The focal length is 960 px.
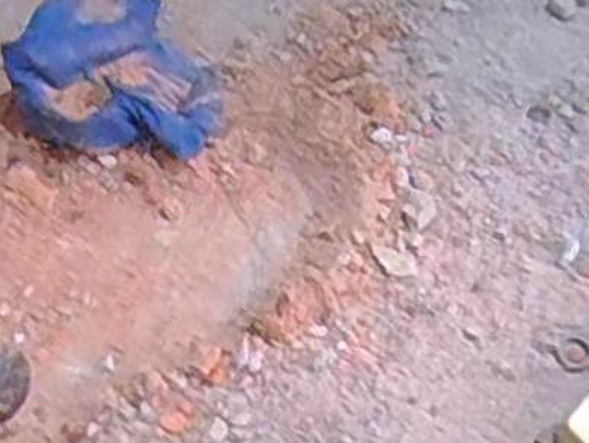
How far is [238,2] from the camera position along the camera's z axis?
1.010m

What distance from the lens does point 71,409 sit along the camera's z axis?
747mm

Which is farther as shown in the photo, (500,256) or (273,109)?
(273,109)

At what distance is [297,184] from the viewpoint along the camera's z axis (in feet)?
2.820

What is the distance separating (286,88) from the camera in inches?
36.29

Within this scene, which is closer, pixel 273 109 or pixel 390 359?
pixel 390 359

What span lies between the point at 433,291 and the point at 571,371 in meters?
0.127

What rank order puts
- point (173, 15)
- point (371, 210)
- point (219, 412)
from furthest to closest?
point (173, 15) → point (371, 210) → point (219, 412)

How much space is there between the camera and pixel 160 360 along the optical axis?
0.773m

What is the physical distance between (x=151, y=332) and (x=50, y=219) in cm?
14.8

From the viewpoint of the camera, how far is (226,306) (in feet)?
2.624

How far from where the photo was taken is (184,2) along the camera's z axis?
1013 mm

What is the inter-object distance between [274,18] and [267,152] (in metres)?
0.181

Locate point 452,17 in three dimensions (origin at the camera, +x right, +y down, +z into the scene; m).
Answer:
(0.162, -0.209, 0.969)

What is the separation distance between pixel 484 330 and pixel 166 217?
29.3cm

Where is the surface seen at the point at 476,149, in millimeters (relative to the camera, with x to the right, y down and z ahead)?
(168, -66, 877)

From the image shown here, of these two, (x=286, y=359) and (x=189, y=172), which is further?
(x=189, y=172)

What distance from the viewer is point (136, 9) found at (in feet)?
2.912

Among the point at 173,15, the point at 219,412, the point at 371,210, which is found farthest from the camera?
the point at 173,15

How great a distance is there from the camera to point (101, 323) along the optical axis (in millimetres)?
797

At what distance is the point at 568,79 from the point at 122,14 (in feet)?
1.401

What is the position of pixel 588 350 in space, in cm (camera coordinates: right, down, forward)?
(23.3, 10.2, 75.9)

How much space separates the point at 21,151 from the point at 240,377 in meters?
0.298
